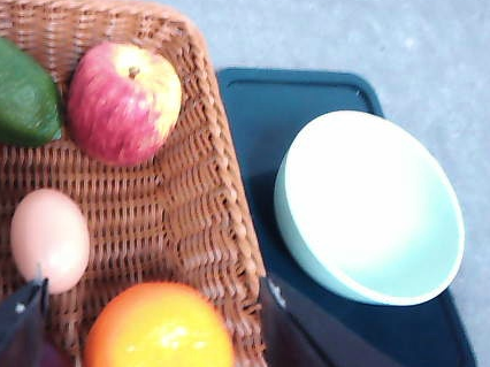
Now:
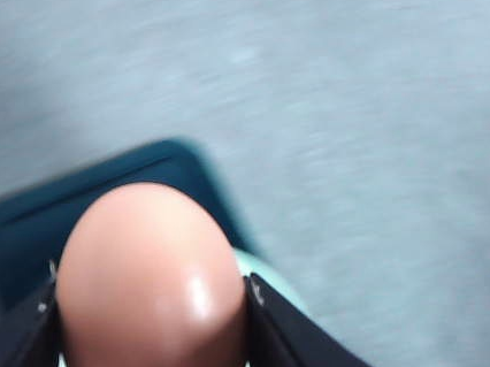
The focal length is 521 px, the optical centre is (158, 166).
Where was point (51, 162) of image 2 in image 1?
[266, 60]
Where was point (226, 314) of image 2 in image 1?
out of view
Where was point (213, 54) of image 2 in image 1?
[390, 34]
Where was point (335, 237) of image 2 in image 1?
[461, 187]
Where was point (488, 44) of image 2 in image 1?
out of view
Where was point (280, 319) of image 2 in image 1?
on the gripper
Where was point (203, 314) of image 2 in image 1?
out of view
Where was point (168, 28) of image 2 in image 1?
[360, 5]
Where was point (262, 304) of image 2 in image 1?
on the gripper
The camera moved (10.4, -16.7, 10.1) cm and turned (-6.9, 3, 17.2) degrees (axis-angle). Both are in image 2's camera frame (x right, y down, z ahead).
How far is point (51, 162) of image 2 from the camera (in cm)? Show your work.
In image 1: (266, 60)
Lens distortion: small
Without the rotation = (266, 60) rotated by (6.9, -3, -17.2) degrees = (195, -30)
Parallax in y = -30 - 162 = -192 px
Pixels from centre = -30 - 166 = -196 px
Depth = (focal length * move down - pixels from centre * move ahead) / parallax = (521 * (-16.7) - (-196) * 10.1) / (-192) = (-8700.7 - (-1979.6)) / (-192) = -6721.1 / (-192) = 35.0 cm
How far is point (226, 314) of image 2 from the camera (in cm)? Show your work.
In image 1: out of view, so can't triangulate
Depth ~ 10.7 cm
